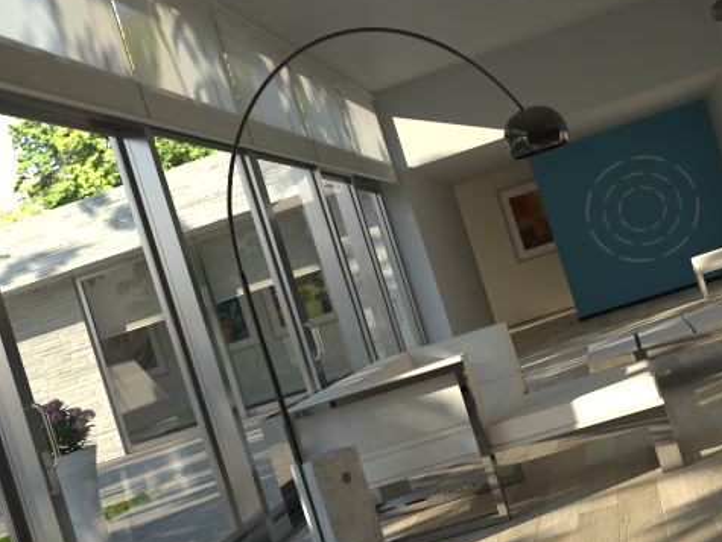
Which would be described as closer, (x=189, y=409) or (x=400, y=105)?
(x=189, y=409)

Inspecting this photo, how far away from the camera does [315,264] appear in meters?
9.15

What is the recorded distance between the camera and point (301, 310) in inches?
322

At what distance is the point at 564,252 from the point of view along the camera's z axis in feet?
55.6

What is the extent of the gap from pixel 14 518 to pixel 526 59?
10.0 m

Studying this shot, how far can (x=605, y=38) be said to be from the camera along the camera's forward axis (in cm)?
1342

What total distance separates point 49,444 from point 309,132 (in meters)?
5.66

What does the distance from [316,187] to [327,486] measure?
17.5ft

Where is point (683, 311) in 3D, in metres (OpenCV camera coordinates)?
(3.15, 0.40, 13.12)

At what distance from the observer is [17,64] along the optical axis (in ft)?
16.4

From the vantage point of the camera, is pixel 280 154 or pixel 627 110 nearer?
pixel 280 154

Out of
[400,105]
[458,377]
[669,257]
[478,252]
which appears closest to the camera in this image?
[458,377]

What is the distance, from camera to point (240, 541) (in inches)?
242

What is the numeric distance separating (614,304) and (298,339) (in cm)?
950

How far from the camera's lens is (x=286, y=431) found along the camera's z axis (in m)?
5.30

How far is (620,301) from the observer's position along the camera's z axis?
16.8m

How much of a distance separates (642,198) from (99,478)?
1273 cm

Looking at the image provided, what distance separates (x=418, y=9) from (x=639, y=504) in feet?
21.2

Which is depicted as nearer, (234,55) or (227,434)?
(227,434)

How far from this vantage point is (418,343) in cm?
1349

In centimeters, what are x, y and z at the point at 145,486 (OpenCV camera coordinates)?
(-85, 85, 534)

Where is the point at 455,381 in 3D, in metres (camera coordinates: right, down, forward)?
(0.37, 0.43, 5.25)

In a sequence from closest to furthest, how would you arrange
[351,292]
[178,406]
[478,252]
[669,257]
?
[178,406], [351,292], [669,257], [478,252]
